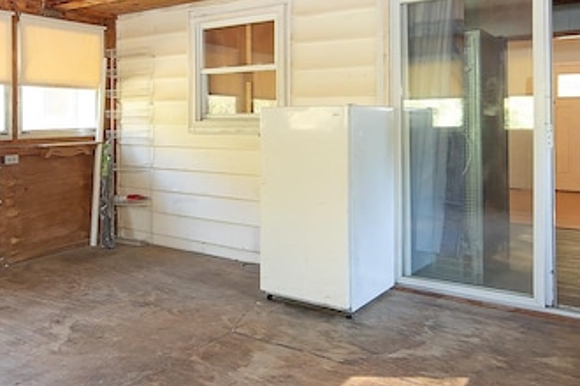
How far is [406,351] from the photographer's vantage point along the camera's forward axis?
3.42m

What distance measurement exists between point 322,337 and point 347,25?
2.47 meters

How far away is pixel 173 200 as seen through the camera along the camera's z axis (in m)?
5.86

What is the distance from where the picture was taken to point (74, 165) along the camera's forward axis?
19.1 feet

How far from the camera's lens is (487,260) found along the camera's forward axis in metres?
4.47

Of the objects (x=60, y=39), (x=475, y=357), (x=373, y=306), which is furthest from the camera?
(x=60, y=39)

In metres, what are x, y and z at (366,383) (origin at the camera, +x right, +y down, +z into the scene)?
(0.37, 0.95, 3.00)

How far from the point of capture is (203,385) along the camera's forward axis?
291 centimetres

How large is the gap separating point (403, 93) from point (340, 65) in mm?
559

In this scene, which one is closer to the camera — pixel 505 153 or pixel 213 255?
pixel 505 153

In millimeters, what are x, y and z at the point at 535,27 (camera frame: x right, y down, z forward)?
(1602, -1100, 4026)

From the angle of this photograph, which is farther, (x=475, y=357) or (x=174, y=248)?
(x=174, y=248)

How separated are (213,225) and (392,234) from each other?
187 centimetres

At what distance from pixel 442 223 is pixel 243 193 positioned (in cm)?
179

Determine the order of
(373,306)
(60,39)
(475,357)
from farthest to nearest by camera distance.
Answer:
(60,39) > (373,306) > (475,357)

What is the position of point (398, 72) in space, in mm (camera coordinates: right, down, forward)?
(808, -918, 4533)

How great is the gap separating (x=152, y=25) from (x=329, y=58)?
2.10m

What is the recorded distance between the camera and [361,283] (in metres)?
4.02

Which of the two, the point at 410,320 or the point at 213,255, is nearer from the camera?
the point at 410,320

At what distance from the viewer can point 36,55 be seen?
533 centimetres

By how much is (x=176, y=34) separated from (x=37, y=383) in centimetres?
376

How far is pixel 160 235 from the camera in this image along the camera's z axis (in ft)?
19.7

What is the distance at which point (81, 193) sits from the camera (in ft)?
19.4
